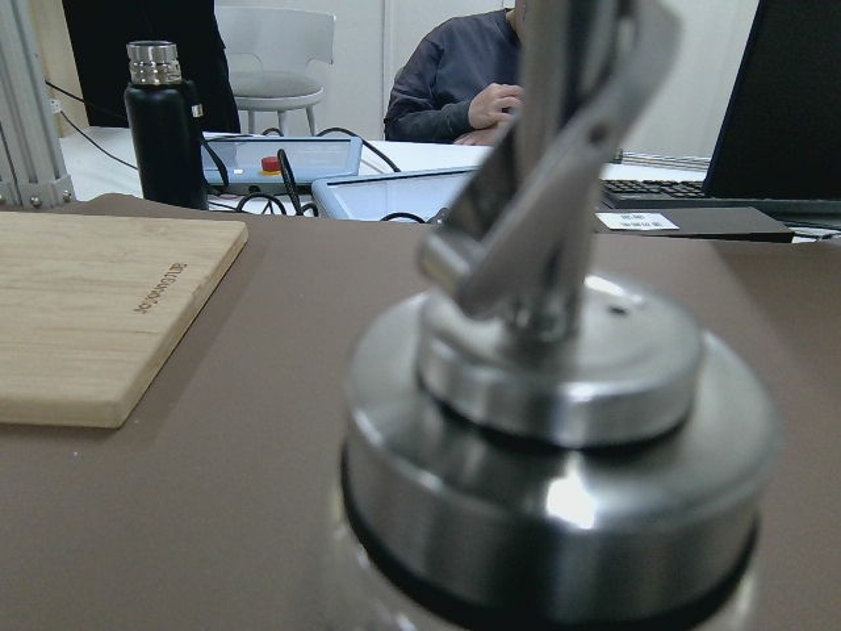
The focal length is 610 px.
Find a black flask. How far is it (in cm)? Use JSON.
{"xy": [166, 118], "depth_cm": 64.8}
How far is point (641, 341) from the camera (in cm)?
17.4
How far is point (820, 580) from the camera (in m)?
0.24
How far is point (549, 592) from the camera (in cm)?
15.5
